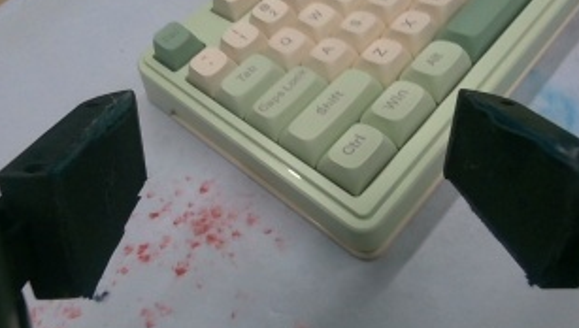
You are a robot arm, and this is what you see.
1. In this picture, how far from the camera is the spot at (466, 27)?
15.4 centimeters.
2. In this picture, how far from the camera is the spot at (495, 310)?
12.7 centimeters.
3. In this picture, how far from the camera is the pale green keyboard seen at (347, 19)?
17.0 centimeters.
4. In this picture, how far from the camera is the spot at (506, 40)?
15.5 centimeters.
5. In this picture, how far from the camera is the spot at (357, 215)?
13.2 centimeters.
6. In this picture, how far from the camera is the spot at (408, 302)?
13.4 centimeters.
